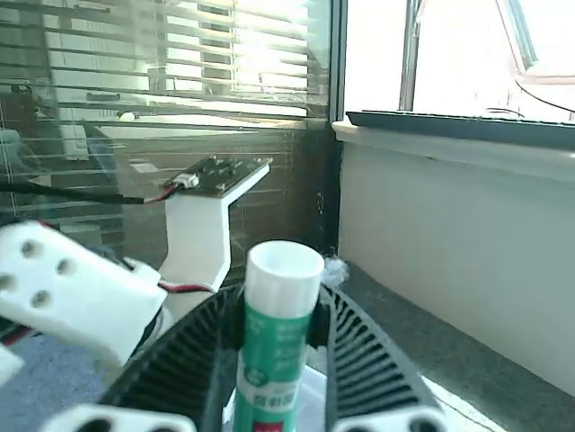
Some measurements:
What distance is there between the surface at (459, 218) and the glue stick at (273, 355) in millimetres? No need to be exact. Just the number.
503
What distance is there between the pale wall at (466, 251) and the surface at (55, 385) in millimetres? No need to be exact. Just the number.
536
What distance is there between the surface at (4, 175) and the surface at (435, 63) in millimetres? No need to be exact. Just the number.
792
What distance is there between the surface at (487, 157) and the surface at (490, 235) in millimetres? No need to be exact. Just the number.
106
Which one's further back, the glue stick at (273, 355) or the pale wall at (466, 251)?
pale wall
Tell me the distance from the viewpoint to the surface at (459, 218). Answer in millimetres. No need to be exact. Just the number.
557
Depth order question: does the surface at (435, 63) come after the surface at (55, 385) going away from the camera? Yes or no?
yes
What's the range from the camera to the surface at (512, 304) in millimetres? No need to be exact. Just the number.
508
